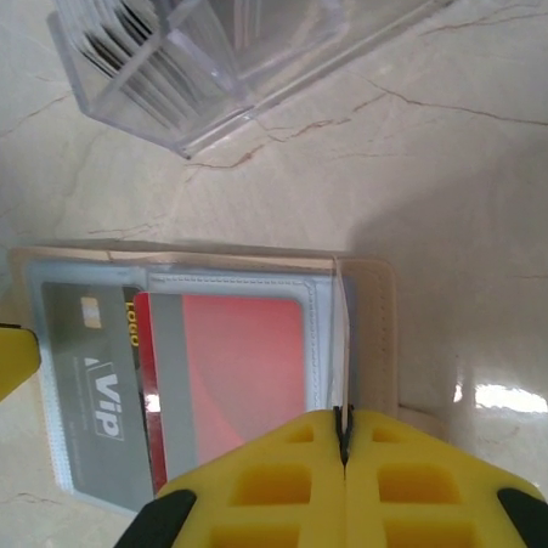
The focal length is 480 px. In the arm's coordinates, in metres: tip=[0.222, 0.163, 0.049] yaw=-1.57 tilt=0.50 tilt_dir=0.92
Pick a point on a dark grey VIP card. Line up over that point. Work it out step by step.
Dark grey VIP card: pixel (90, 317)
Where the gripper would land: (404, 364)
Offset right in the image ~ -0.112 m
Offset up in the image ~ 0.002 m
Image right, in the arm's axes = (cos(yaw), sin(yaw)) = (cos(-1.57), sin(-1.57)) = (0.001, -1.000)
Image up, in the arm's axes = (-sin(yaw), cos(yaw)) = (1.000, 0.001)
Move = offset right * image right + offset up * image up = -0.112 * (0.001, -1.000) + 0.002 * (1.000, 0.001) = (0.002, 0.112) m
Target = tip + move = (0.222, 0.163) + (0.002, 0.112) = (0.224, 0.275) m
Length of the move = sqrt(0.002**2 + 0.112**2) = 0.112 m
Lined up before the move (within 0.02 m)? 0.112 >= 0.02, so no
